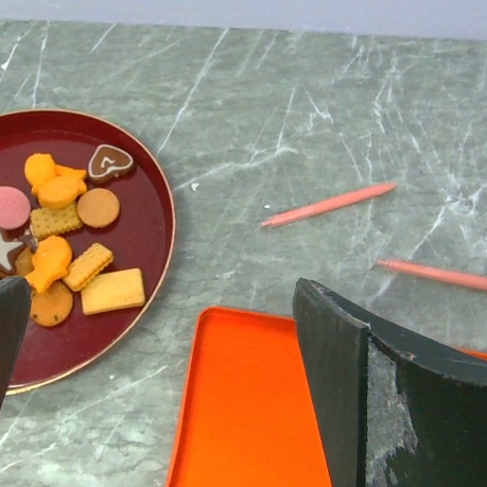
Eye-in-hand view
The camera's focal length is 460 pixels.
Hit the orange cookie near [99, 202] sideways toward the farthest side edge of the frame. Which way is that, right or left?
Answer:
right
Compared with the right side of the image, does the left side show more or less of the orange cookie?
Answer:
more
